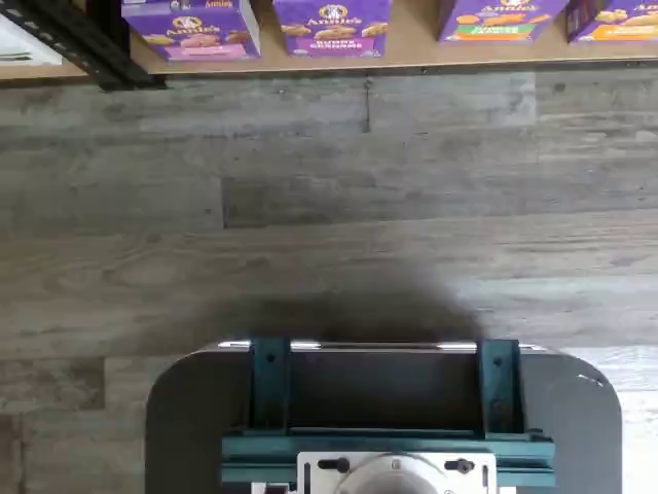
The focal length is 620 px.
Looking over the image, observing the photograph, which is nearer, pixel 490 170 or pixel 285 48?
pixel 285 48

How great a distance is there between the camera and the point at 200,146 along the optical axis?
993 millimetres

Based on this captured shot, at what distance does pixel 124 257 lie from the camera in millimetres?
995

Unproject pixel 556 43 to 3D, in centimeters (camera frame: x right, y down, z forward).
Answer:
(32.0, -31.3, 91.4)

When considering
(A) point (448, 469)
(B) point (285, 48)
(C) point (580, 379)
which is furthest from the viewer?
(B) point (285, 48)

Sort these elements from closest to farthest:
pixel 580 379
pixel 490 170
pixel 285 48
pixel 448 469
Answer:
1. pixel 448 469
2. pixel 580 379
3. pixel 285 48
4. pixel 490 170

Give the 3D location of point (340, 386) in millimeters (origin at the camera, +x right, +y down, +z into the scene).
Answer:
(3, 135, 656)

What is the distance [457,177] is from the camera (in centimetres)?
98.1

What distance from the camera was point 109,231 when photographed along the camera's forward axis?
3.268 feet

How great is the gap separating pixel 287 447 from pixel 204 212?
19.75 inches

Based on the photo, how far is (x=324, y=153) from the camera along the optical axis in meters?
0.987

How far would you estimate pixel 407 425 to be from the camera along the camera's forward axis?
65.0cm

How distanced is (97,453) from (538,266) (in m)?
0.758

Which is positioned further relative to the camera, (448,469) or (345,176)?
(345,176)

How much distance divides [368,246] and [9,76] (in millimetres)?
599

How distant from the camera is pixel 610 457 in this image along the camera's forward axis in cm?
64.6

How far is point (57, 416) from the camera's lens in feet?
3.263

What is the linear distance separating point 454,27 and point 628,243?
17.01 inches

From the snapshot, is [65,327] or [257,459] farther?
[65,327]

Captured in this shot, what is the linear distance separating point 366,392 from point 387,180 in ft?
1.395

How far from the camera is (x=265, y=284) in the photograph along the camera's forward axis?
987 millimetres

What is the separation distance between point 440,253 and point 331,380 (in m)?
0.389

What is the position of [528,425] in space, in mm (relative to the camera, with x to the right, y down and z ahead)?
(183, 160, 597)
